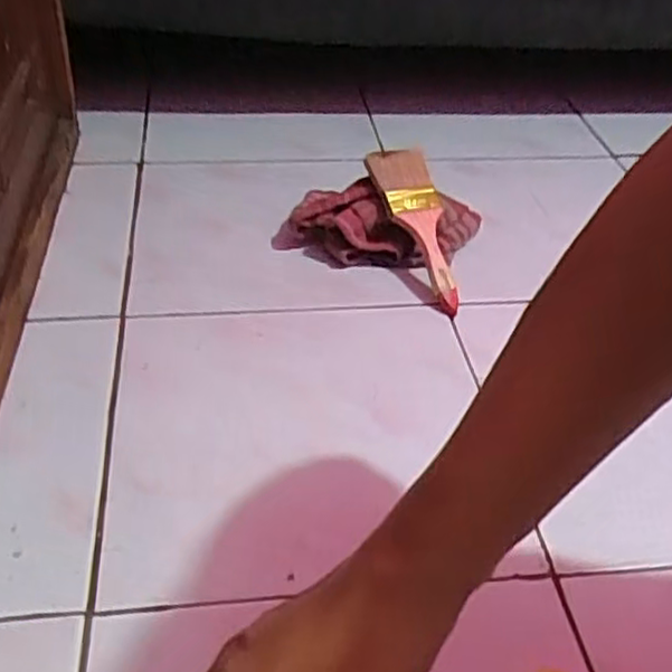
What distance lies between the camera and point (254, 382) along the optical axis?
2.131ft

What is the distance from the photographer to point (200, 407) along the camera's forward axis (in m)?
0.619

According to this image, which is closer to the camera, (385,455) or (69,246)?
(385,455)

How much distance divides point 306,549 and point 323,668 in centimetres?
24.1

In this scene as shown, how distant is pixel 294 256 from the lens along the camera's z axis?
0.804m

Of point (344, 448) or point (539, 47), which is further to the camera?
point (539, 47)

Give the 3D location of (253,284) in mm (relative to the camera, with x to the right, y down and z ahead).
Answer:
(-82, -51, 769)

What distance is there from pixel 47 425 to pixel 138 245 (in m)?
0.269

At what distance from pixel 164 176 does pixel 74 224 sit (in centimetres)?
14.1

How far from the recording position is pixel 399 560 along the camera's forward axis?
11.34 inches

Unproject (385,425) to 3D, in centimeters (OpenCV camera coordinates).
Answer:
(3.9, 7.1, 62.2)

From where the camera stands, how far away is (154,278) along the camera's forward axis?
30.73 inches

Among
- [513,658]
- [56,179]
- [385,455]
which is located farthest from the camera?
[56,179]

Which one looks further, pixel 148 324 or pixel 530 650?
pixel 148 324

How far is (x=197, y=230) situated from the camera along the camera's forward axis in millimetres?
847

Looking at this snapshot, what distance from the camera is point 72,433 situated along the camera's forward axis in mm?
599

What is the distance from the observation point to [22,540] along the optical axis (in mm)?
516

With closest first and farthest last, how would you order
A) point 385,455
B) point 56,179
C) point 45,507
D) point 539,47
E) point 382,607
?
point 382,607 < point 45,507 < point 385,455 < point 56,179 < point 539,47

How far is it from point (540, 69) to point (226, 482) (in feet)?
2.519

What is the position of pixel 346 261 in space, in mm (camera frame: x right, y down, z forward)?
(10, -75, 783)

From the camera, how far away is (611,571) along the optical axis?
0.524 metres

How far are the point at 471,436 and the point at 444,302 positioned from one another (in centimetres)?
40.9

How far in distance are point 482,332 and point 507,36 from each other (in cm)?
46.0
